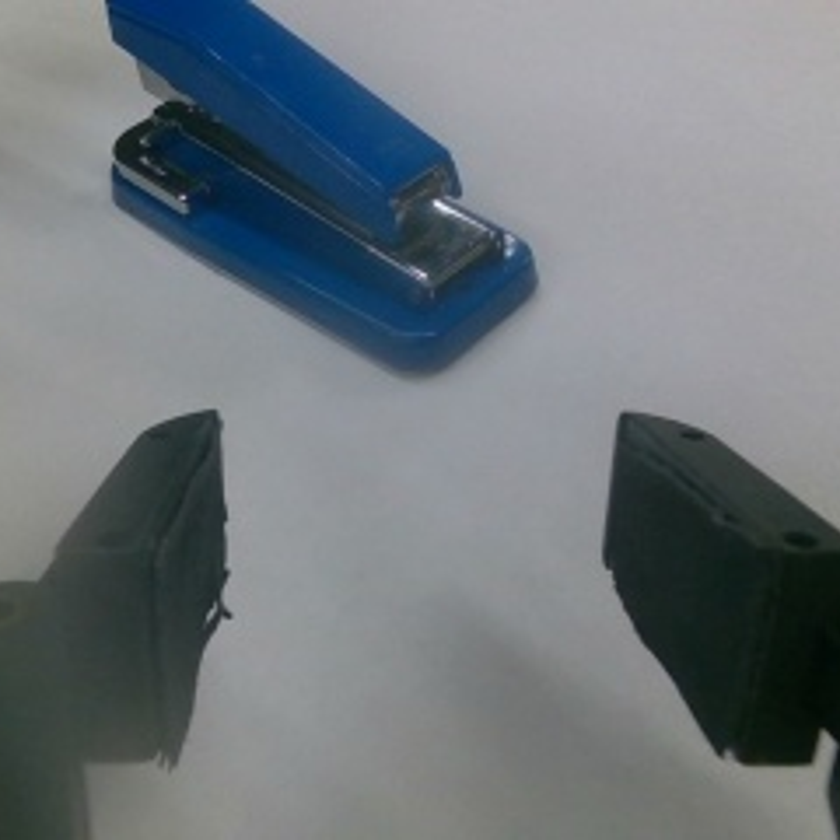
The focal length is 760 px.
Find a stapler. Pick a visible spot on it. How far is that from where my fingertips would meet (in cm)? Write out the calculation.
Where the fingertips would meet: pixel (409, 463), depth ≈ 11.2 cm
Stapler: pixel (309, 166), depth ≈ 17.9 cm
Forward = object depth − fingertip depth = 17.9 − 11.2 = 6.7 cm
Right of the fingertips ≈ -1.8 cm
Down from the fingertips ≈ -6.6 cm
Total distance = √(forward² + right² + down²) = √(6.7² + (-1.8)² + (-6.6)²) = 9.6 cm
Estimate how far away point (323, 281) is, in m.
0.188
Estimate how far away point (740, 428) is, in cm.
16.1
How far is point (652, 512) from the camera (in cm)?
8.8
